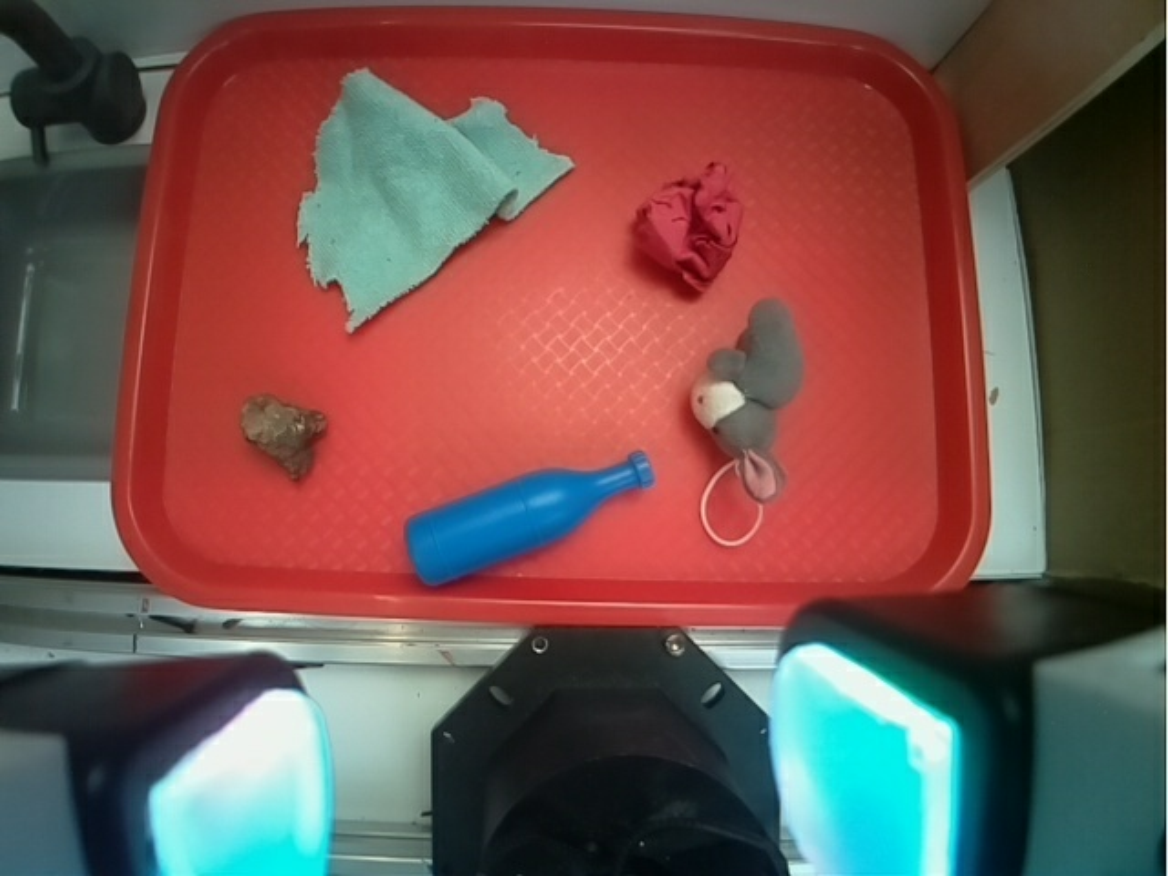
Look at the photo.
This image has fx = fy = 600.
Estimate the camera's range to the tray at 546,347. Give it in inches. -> roughly 11.2 in
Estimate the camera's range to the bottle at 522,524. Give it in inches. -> roughly 9.8 in
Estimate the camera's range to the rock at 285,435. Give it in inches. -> roughly 10.0 in
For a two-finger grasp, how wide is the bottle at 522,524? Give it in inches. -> roughly 1.2 in
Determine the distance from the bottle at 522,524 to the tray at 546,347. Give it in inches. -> roughly 3.4 in
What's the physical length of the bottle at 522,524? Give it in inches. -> roughly 4.3 in
